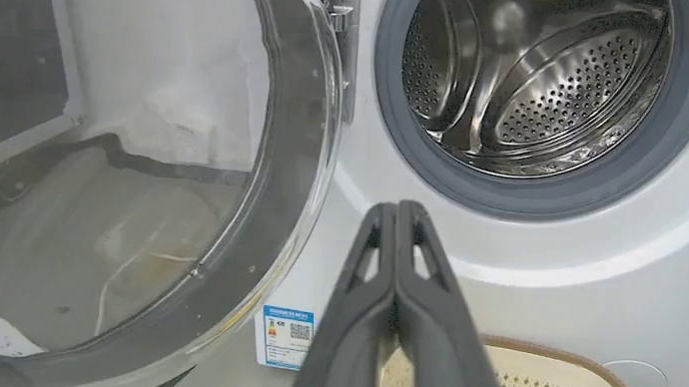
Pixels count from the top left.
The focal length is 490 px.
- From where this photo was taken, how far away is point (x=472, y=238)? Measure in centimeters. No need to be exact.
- about 56 cm
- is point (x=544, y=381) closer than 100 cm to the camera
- yes
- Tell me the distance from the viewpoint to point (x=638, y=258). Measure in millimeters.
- about 513 mm
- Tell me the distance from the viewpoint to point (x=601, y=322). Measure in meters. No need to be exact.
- about 0.56 m
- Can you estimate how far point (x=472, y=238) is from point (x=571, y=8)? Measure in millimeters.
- about 464 mm
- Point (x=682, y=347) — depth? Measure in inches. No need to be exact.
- about 21 in
